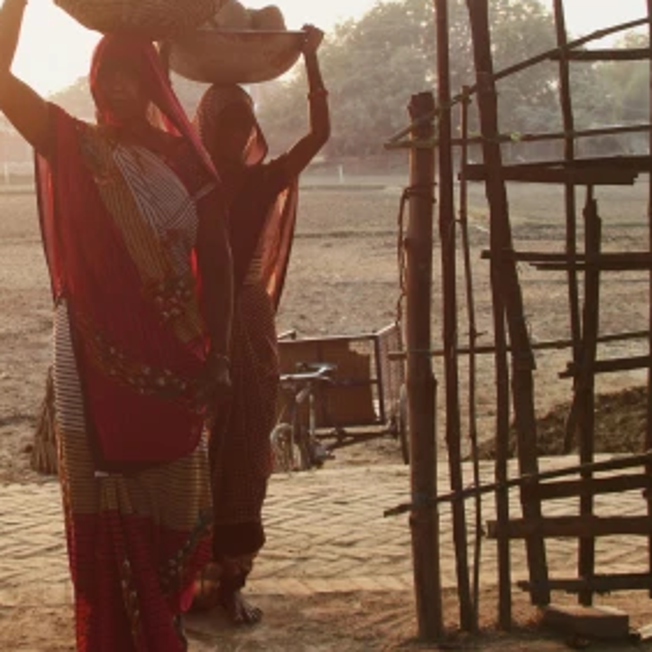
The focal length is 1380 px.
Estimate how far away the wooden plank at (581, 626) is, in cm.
469.5
